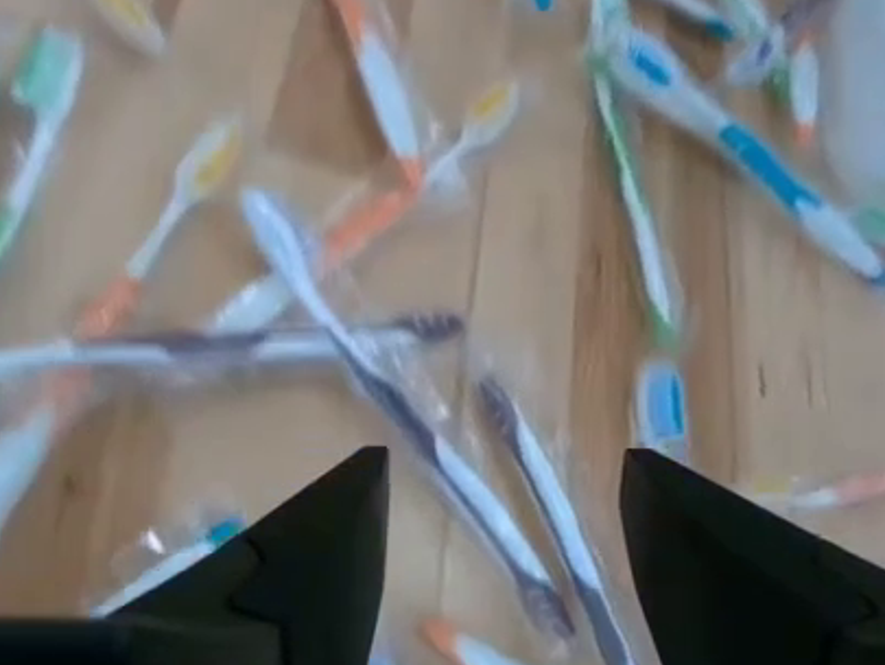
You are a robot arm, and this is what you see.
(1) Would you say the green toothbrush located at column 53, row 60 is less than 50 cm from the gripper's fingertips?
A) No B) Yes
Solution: B)
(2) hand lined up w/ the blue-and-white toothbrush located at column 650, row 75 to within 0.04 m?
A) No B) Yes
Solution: A)
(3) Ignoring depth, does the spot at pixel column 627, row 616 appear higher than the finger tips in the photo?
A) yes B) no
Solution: B)
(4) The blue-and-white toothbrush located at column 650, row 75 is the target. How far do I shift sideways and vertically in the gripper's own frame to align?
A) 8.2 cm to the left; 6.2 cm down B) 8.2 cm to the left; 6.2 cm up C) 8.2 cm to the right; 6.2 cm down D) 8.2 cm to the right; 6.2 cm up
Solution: D)
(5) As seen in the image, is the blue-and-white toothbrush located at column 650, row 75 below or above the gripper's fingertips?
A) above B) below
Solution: A)
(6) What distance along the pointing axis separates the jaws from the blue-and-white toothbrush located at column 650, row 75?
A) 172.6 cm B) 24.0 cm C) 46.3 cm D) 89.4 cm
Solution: B)
